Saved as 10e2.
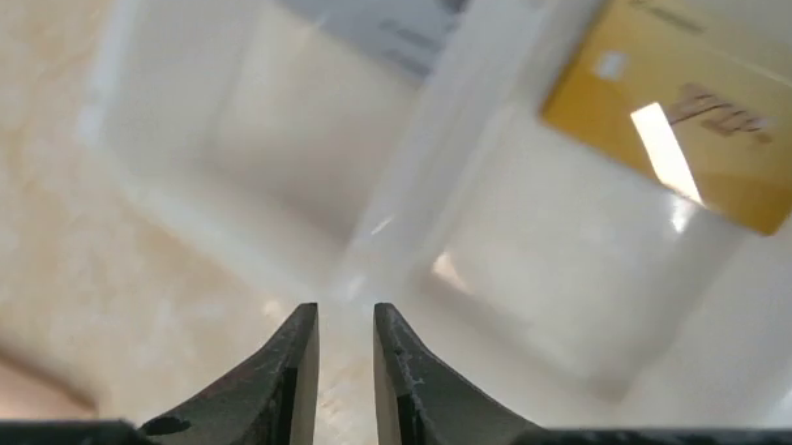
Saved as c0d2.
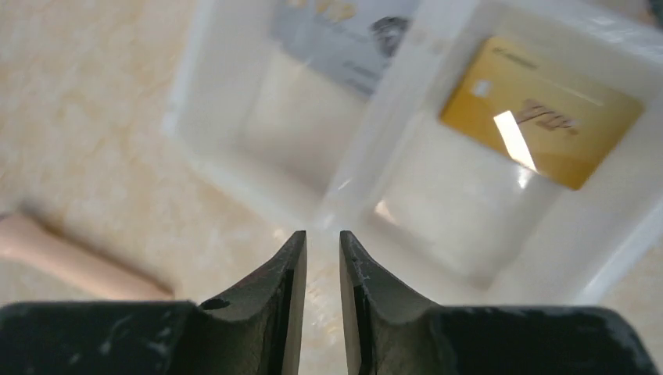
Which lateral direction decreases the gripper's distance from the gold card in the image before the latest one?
Right
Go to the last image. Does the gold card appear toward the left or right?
Right
